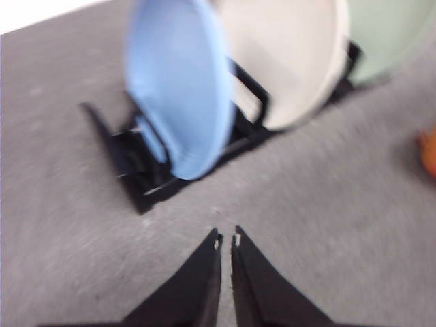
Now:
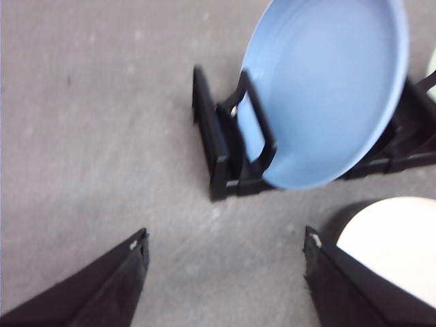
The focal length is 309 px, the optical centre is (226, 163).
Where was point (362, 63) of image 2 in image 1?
[199, 56]
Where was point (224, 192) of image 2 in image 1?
[148, 202]
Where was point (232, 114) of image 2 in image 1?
[134, 132]
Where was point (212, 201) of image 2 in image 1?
[140, 214]
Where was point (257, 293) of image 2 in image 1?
hidden
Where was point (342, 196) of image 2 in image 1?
[253, 166]
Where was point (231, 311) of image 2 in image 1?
hidden
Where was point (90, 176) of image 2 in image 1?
[24, 235]
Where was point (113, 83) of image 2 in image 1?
[23, 144]
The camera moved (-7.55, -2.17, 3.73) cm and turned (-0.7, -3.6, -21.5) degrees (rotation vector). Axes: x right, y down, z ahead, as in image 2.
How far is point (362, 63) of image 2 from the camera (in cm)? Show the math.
Match in image 1: (199, 56)
Lens distortion: small
With the camera's turn undone = (199, 56) rotated by (0.7, 3.6, 21.5) degrees = (260, 53)
Disparity in x = 260 - 362 = -102 px
Pixels from centre = 260 - 226 = 34 px
Depth = (focal length × move right - pixels from centre × move ahead) / disparity = (309 × (-7.55) - 34 × 3.73) / (-102) = (-2332.95 - 126.82) / (-102) = -2459.77 / (-102) = 24.1 cm
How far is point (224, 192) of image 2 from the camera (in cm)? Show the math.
Match in image 1: (148, 202)
Lens distortion: small
With the camera's turn undone = (148, 202) rotated by (0.7, 3.6, 21.5) degrees = (160, 170)
Disparity in x = 160 - 224 = -64 px
Pixels from centre = 160 - 226 = -66 px
Depth = (focal length × move right - pixels from centre × move ahead) / disparity = (309 × (-7.55) - (-66) × 3.73) / (-64) = (-2332.95 - (-246.18)) / (-64) = -2086.77 / (-64) = 32.6 cm
